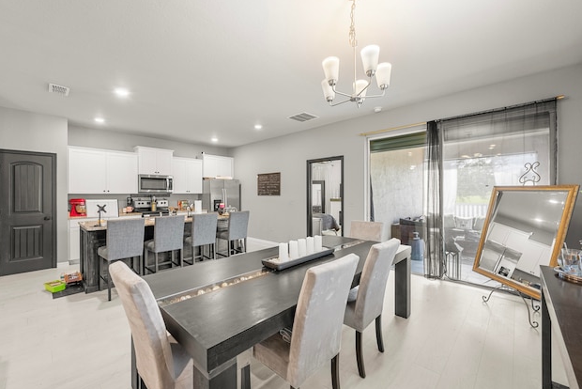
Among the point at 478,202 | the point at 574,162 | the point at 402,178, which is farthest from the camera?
the point at 402,178

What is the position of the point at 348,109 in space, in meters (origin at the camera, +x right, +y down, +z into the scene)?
(0.98, -1.44, 4.27)

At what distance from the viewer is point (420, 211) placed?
404 cm

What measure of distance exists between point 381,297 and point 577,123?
299 centimetres

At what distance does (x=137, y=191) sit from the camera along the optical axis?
560 cm

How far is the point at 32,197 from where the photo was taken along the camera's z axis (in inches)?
168

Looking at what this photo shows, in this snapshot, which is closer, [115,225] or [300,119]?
[115,225]

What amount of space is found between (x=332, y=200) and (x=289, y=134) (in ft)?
7.48

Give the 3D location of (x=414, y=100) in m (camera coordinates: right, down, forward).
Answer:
(1.86, -1.42, 3.80)

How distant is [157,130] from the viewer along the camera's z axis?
546cm

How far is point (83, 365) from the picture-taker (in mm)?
1953

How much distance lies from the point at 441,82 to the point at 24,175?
6.50m

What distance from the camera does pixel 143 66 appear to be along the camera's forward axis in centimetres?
275

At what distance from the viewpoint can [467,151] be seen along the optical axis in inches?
138

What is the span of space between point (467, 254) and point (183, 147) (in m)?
6.53

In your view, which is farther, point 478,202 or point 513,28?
point 478,202

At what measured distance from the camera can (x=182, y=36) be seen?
2245mm

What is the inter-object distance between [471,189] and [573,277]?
215cm

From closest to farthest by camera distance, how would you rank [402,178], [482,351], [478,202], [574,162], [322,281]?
[322,281], [482,351], [574,162], [478,202], [402,178]

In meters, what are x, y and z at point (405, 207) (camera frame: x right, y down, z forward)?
(1.93, 0.21, 4.23)

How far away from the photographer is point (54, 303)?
302 cm

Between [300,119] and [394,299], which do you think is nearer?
[394,299]

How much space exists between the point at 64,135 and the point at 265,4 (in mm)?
4712
